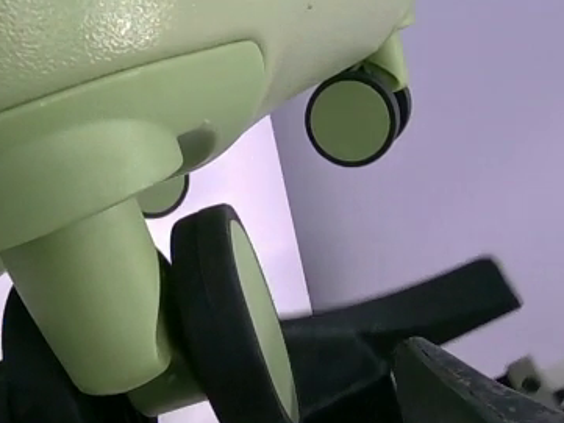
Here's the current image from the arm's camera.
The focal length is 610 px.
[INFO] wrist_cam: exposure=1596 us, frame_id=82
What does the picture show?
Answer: It shows a close-up of a pale green object with green-and-black wheels, with dark gripper parts near the bottom.
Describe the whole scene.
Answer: A glossy pale green object with green-and-black caster wheels fills the left and top of the view. Dark gripper parts reach in from the lower right. The background is a plain, pale lilac surface with a brighter strip beside it.
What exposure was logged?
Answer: 1596 us
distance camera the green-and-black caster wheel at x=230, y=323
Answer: about 10.5 cm
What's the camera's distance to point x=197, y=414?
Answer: about 49.2 cm
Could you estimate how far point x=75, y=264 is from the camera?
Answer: about 9.1 cm
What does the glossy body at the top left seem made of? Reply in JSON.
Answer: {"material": "plastic"}
